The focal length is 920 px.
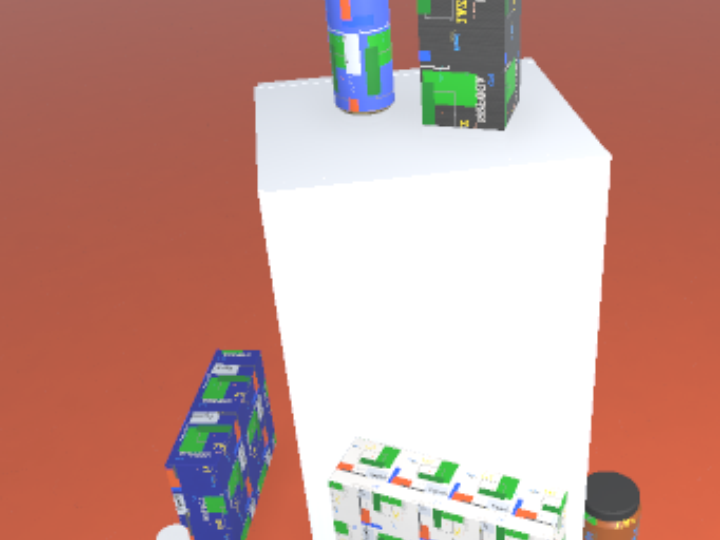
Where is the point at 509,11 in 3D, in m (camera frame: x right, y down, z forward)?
(0.119, -0.205, 0.724)

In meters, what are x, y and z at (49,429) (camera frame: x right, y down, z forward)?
(-0.443, 0.229, 1.359)

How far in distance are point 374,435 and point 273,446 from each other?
1.568 ft

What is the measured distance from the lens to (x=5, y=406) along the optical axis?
4.641ft

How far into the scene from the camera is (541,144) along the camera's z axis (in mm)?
730

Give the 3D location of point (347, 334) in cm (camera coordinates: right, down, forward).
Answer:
(-1.0, 5.3, 76.4)

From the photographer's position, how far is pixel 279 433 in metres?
1.306

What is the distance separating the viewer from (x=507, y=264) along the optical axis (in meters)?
0.746

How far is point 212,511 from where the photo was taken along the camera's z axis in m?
1.069

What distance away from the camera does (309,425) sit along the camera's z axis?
0.810 meters

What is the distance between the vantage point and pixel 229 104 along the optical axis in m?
2.411

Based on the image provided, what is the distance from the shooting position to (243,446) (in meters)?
1.133

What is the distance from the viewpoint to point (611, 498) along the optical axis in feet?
3.139
